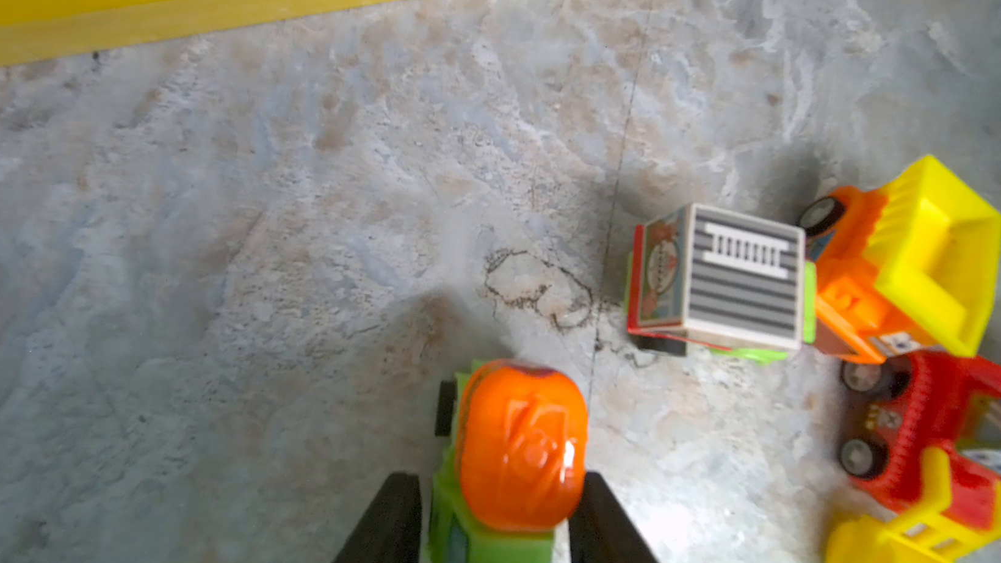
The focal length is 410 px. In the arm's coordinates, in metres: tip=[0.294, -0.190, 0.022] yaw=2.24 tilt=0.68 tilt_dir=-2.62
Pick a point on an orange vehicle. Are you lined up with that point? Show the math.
Orange vehicle: pixel (906, 242)
Going straight down, the gripper lands at: (493, 493)
Offset right in the image ≈ 0.098 m
Offset up in the image ≈ 0.054 m
Image right, in the arm's axes = (cos(yaw), sin(yaw)) = (cos(2.24), sin(2.24)) = (-0.620, 0.784)
Image up, in the arm's axes = (-sin(yaw), cos(yaw)) = (-0.784, -0.620)
Move = offset right * image right + offset up * image up = 0.098 * (-0.620, 0.784) + 0.054 * (-0.784, -0.620) = (-0.103, 0.043) m
New position = tip + move = (0.294, -0.190) + (-0.103, 0.043) = (0.191, -0.147) m
Length of the move = sqrt((-0.103)^2 + 0.043^2) = 0.112 m
Lined up (within 0.02 m)? 0.112 >= 0.02, so no
